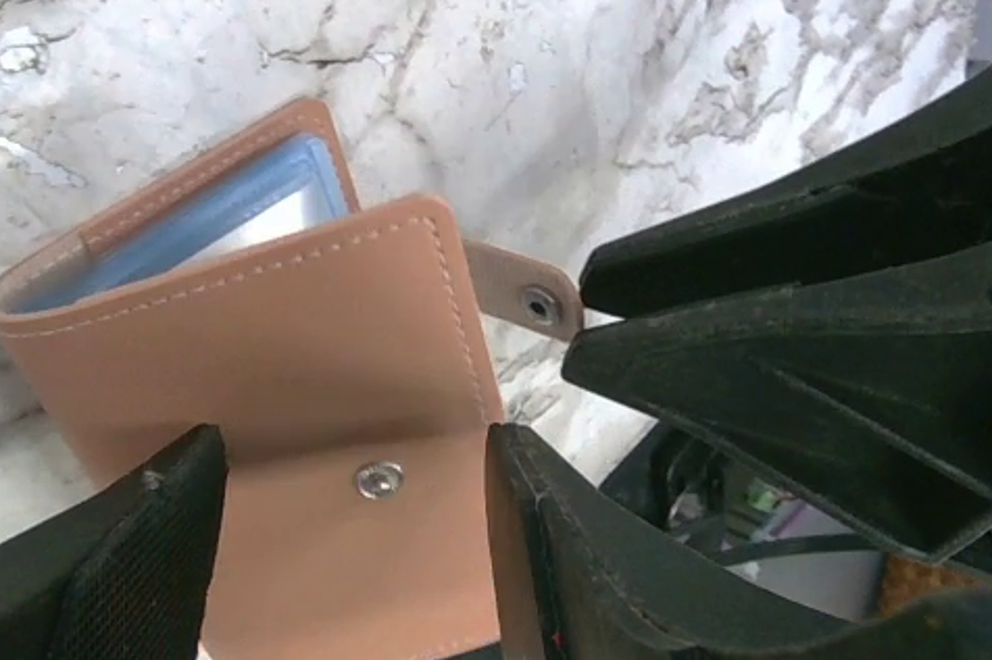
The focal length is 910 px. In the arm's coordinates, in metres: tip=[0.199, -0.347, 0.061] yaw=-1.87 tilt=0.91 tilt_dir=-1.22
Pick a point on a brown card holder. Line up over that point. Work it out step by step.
Brown card holder: pixel (301, 340)
Going straight down, the gripper lands at: (336, 433)
Gap right in the image ≈ -0.005 m
Gap up in the image ≈ 0.017 m
Image right, in the arm's axes = (cos(yaw), sin(yaw)) = (cos(-1.87), sin(-1.87)) = (-0.295, -0.956)
Image up, in the arm's axes = (-sin(yaw), cos(yaw)) = (0.956, -0.295)
Move = gap right · image right + gap up · image up = -0.005 · (-0.295, -0.956) + 0.017 · (0.956, -0.295) = (0.018, 0.000) m
New position = tip + move = (0.199, -0.347) + (0.018, 0.000) = (0.217, -0.347) m
Length of the move = √(0.018² + 0.000²) = 0.018 m
Lined up already (within 0.02 m)? 0.018 < 0.02, so yes
